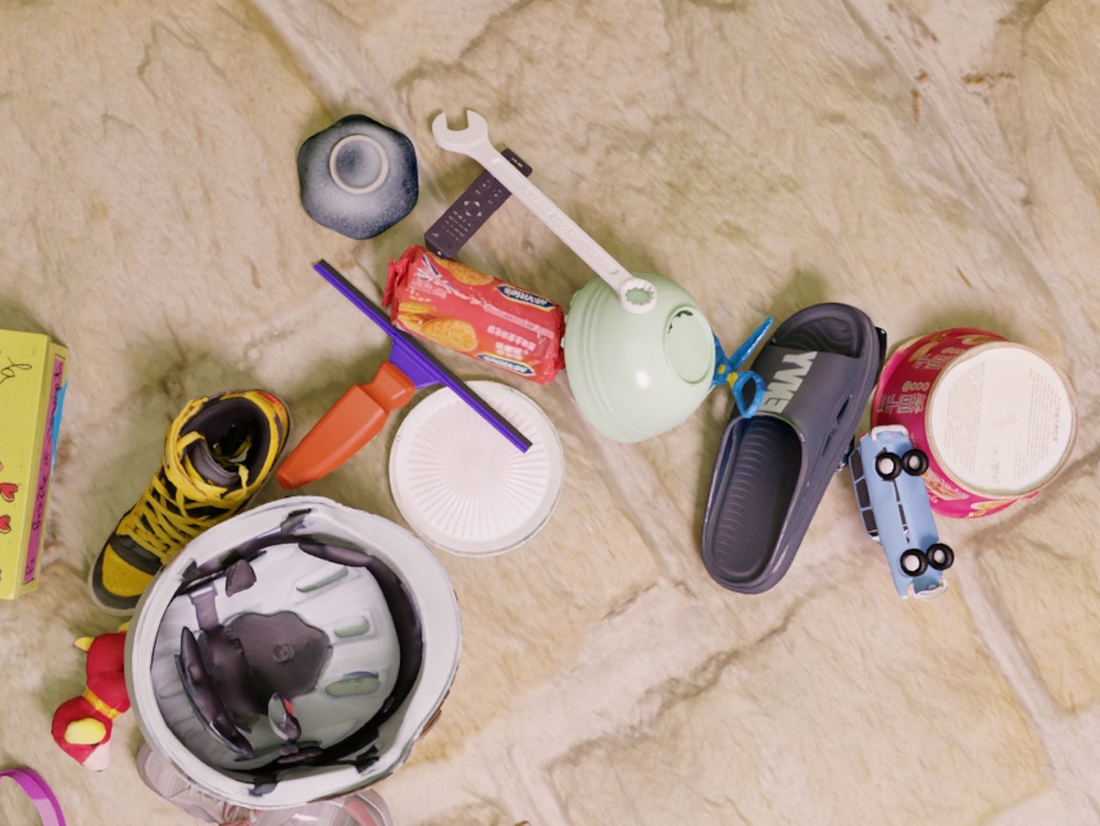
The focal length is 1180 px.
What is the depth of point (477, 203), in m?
1.009
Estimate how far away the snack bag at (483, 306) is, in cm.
101.9
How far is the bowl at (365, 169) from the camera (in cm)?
102.0
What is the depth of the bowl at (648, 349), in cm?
99.3
